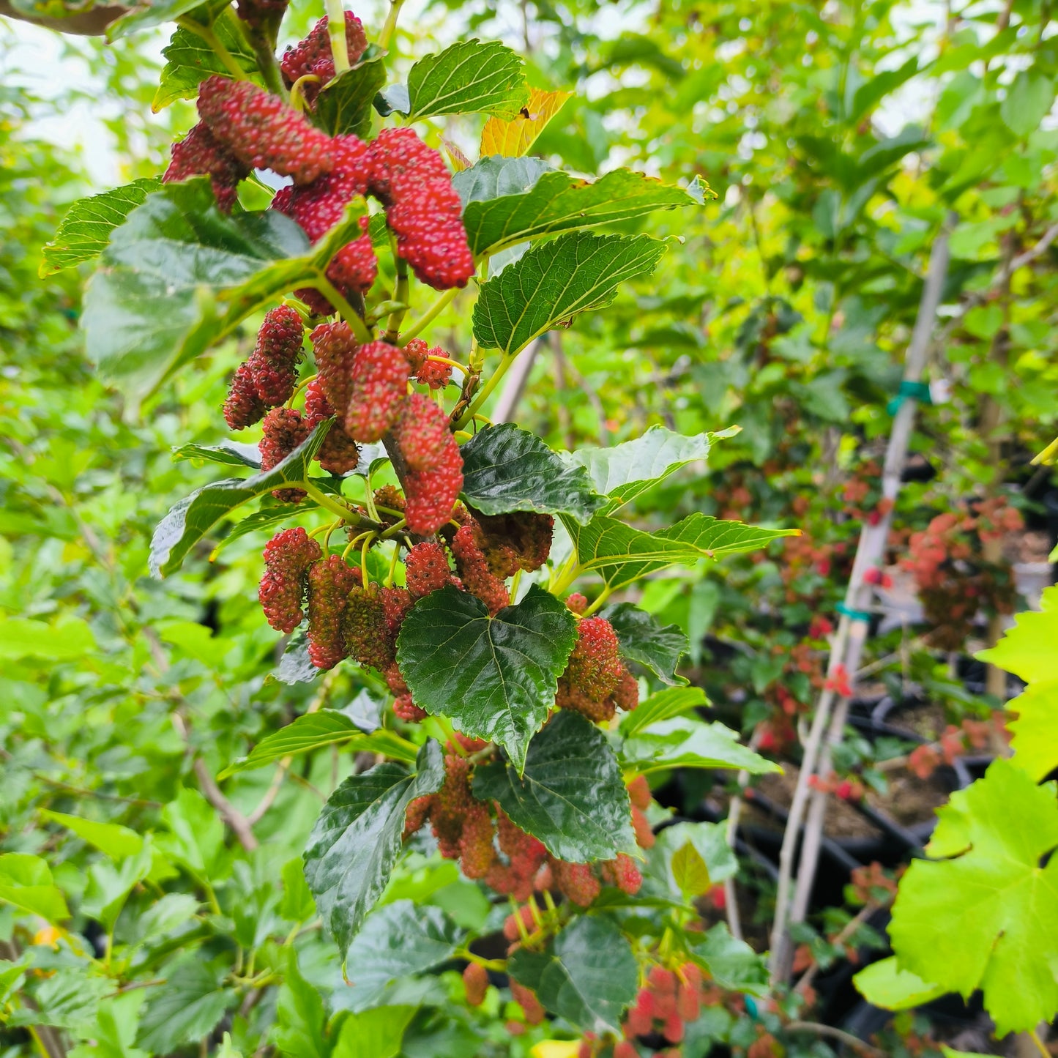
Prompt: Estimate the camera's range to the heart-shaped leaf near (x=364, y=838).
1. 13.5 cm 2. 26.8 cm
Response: 2.

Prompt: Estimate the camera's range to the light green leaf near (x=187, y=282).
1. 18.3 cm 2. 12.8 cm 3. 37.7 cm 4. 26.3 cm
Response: 1.

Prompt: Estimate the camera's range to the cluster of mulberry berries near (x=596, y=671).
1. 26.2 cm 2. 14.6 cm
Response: 1.

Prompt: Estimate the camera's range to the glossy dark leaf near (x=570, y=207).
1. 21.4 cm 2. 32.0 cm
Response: 1.

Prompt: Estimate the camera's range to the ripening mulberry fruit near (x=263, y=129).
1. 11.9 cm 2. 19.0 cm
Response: 2.

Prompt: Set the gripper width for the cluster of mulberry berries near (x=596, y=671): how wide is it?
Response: 2.1 cm.

